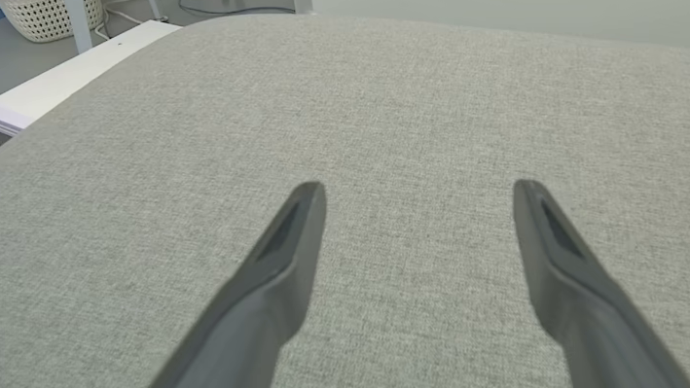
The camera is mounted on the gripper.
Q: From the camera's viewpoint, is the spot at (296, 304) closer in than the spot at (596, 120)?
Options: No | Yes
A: Yes
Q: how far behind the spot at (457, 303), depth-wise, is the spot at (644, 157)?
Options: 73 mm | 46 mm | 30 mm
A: 46 mm
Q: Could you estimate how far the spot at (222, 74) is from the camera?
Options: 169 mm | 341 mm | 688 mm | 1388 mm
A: 341 mm
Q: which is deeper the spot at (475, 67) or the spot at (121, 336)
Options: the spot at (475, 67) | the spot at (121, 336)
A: the spot at (475, 67)
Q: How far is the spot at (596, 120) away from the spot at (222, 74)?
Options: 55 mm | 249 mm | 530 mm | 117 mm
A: 249 mm
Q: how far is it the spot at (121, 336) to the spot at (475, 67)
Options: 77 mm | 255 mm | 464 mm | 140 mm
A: 255 mm
